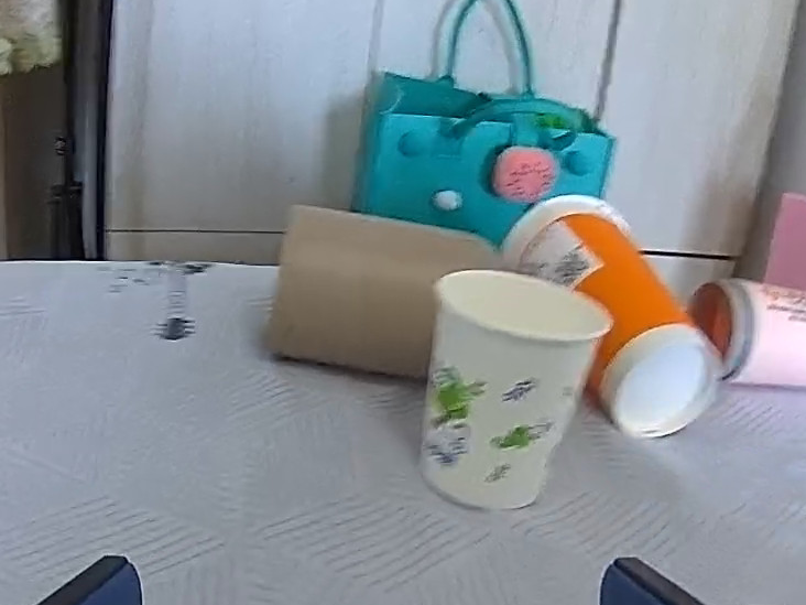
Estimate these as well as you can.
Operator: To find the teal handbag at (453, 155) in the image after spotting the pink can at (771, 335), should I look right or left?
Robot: Left
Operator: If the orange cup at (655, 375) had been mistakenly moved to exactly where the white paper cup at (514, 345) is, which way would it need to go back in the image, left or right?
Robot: Right
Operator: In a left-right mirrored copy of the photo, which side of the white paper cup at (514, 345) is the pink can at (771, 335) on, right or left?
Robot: Left
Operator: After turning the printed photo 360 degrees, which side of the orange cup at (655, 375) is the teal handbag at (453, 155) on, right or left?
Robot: Left
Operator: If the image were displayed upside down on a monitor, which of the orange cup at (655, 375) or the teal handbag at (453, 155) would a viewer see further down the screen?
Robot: The teal handbag
